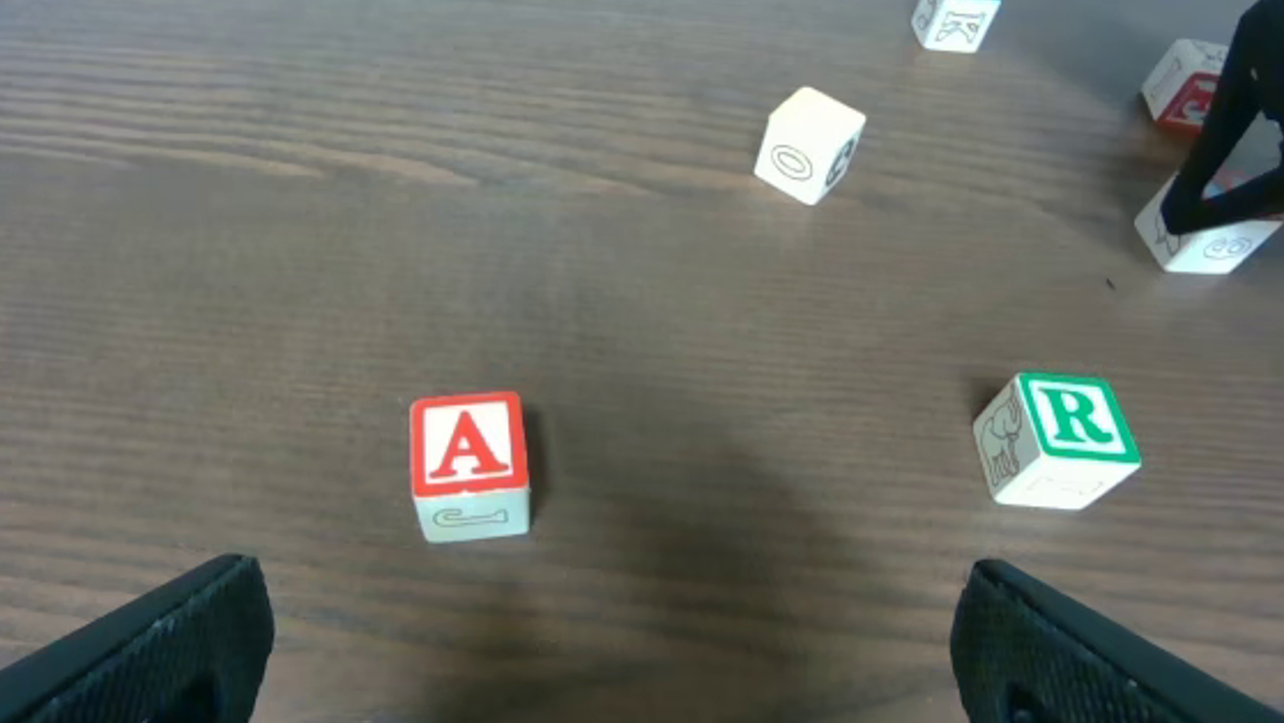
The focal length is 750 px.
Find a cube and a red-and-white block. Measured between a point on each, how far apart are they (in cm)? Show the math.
Cube: pixel (813, 134), depth ≈ 29.0 cm
Red-and-white block: pixel (1181, 86), depth ≈ 35.2 cm
Gap in the image plane ≈ 19.7 cm
Depth gap = 35.2 - 29.0 = 6.2 cm
Total distance = √(gap in the image plane² + depth gap²) = √(19.7² + 6.2²) = 20.7 cm
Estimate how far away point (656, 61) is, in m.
0.37
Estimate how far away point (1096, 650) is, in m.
0.07
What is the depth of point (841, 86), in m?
0.37
